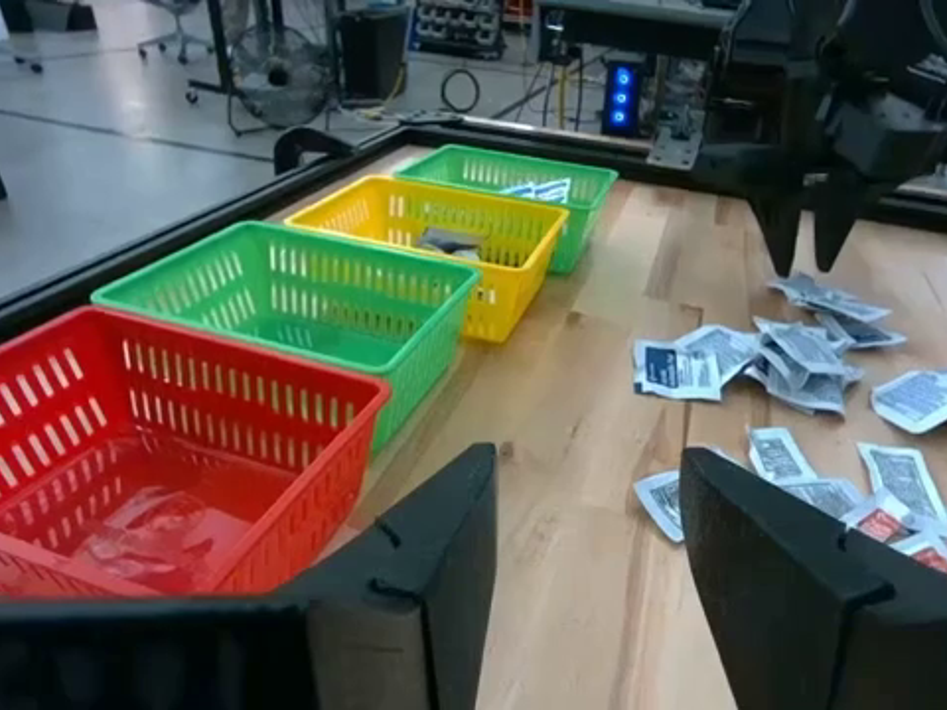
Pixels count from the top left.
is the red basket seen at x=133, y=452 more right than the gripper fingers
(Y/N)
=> N.
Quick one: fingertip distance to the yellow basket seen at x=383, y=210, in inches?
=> 16.4 inches.
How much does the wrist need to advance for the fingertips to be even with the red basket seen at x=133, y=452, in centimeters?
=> 15.8 centimeters.
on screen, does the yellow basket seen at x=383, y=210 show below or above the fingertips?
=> Above.
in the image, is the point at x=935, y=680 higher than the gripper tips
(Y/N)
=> N.
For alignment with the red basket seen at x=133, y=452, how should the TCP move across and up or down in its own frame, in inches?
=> Left: 7.6 inches, down: 3.2 inches.
